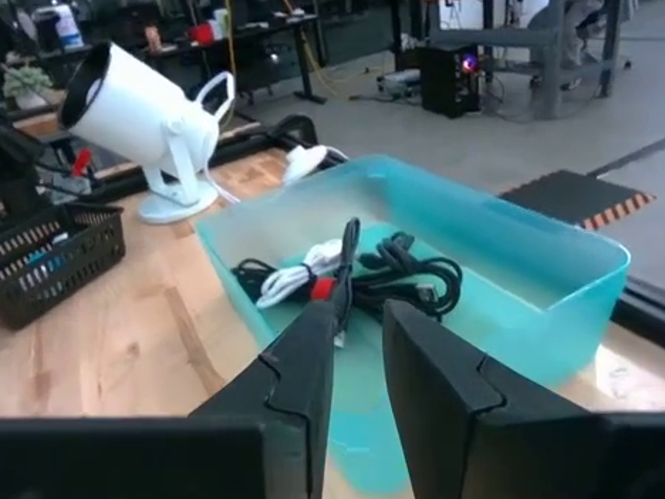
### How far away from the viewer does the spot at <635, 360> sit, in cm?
26.4 centimeters

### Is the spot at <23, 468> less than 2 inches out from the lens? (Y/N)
Y

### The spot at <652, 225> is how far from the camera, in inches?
70.4 inches

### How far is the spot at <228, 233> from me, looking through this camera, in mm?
387 millimeters

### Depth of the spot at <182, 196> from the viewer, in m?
0.557 meters

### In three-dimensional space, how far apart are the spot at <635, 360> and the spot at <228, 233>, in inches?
11.7 inches

